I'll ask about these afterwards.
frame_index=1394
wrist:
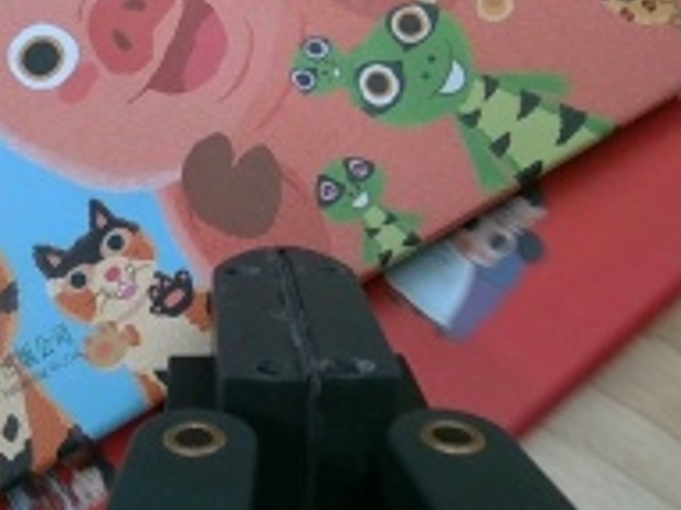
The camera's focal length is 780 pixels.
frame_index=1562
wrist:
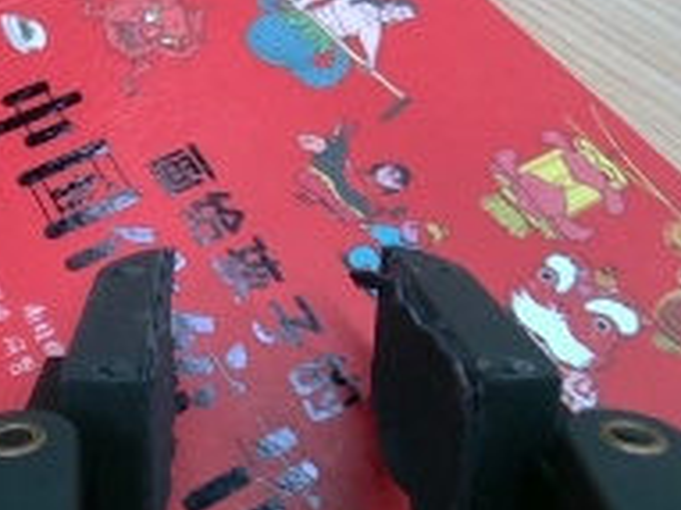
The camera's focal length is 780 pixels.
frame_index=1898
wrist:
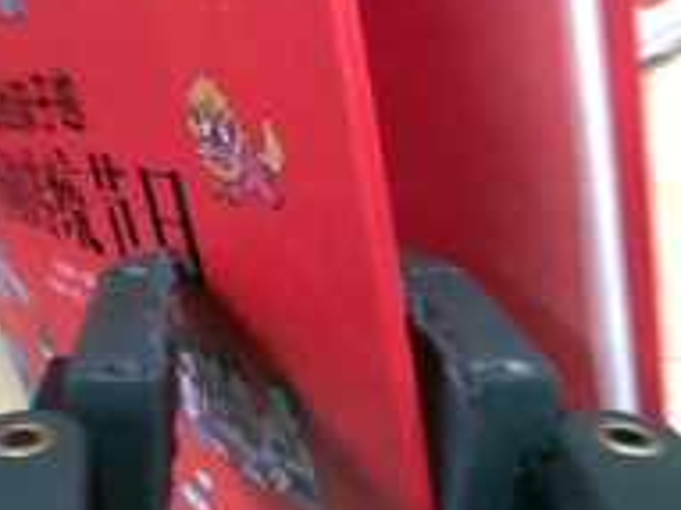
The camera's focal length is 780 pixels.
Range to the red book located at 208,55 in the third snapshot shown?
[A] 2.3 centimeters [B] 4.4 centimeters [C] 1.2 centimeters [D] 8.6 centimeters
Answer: [D] 8.6 centimeters
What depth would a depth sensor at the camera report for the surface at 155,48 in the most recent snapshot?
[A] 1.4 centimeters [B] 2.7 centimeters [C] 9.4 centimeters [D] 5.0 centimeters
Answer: [C] 9.4 centimeters
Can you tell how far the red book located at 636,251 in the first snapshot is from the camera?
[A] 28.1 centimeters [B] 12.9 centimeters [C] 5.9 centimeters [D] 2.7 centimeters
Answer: [B] 12.9 centimeters
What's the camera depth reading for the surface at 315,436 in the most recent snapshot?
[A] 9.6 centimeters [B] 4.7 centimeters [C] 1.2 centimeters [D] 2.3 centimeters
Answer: [A] 9.6 centimeters
